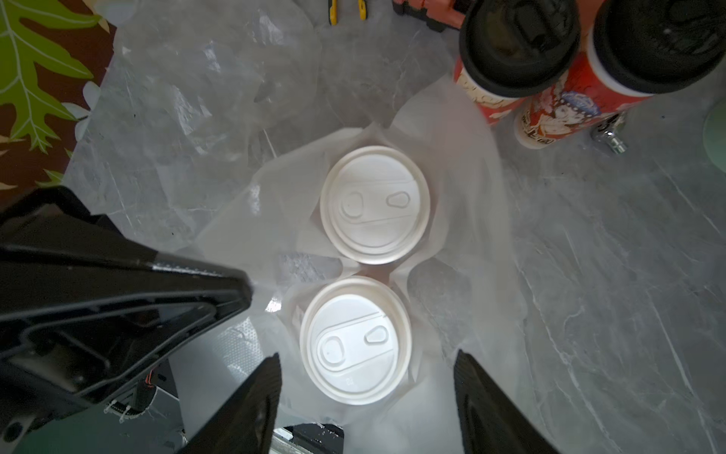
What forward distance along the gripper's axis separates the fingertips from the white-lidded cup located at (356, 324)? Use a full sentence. The approach-axis offset between the TCP and the white-lidded cup located at (356, 324) is 3.0 inches.
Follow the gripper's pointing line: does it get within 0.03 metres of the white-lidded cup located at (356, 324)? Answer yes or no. No
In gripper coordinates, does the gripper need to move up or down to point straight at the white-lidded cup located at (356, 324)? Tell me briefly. Move the gripper down.
